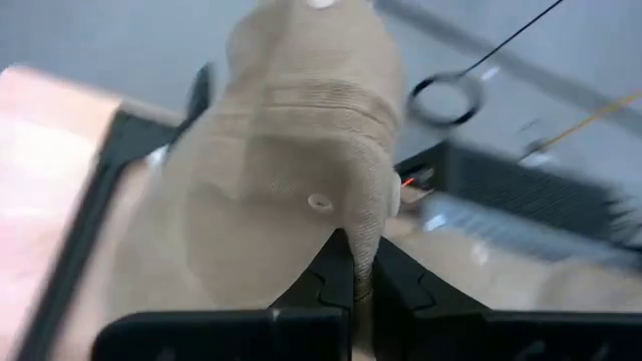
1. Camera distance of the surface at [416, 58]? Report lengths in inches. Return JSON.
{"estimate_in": 61.9}
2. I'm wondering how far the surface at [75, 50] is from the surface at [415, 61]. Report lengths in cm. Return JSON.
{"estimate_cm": 140.1}
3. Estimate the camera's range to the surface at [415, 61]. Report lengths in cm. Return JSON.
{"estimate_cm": 156.9}
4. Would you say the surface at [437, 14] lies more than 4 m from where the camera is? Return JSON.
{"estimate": false}
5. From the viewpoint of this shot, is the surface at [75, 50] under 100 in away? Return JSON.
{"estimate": true}
